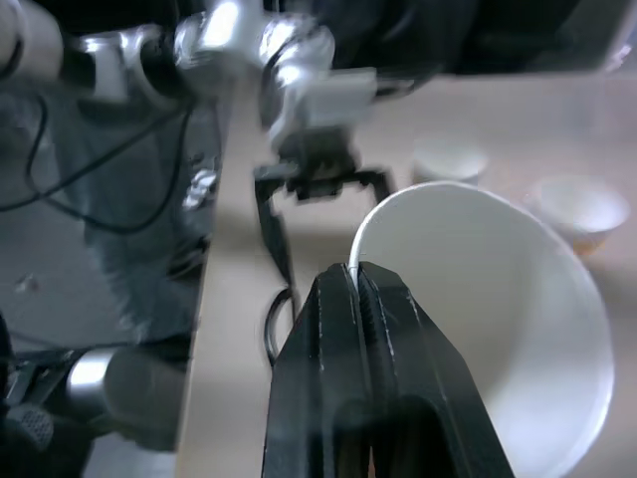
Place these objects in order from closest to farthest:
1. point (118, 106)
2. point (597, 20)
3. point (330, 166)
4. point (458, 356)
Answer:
point (458, 356) < point (330, 166) < point (118, 106) < point (597, 20)

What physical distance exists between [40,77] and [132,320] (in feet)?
3.026

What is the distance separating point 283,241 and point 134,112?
0.210m

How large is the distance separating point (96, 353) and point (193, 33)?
345 mm

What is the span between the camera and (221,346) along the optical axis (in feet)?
1.065

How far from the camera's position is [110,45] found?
328 mm

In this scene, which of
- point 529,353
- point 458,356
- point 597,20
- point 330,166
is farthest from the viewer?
point 597,20

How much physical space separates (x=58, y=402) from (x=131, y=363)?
7.3 centimetres

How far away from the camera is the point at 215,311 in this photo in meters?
0.346

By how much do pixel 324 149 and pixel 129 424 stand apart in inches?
13.58

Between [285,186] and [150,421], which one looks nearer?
[285,186]

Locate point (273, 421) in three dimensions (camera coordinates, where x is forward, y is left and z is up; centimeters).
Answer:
(5.9, 0.6, -2.7)

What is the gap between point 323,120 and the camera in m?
0.219

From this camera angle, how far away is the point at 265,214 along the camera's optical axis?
26.0 cm

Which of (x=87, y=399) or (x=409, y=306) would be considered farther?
(x=87, y=399)

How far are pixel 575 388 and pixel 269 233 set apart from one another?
0.188 meters

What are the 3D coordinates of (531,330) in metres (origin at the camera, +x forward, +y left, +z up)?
(0.129, -0.072, -0.030)

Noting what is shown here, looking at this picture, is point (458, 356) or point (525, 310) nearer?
point (458, 356)

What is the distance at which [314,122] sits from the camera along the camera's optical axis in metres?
0.219

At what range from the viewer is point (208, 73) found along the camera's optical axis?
31.5cm

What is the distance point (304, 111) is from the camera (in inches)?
8.50

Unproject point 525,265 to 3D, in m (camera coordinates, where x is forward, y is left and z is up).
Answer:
(0.129, -0.069, -0.009)

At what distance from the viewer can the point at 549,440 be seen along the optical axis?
10.3 centimetres
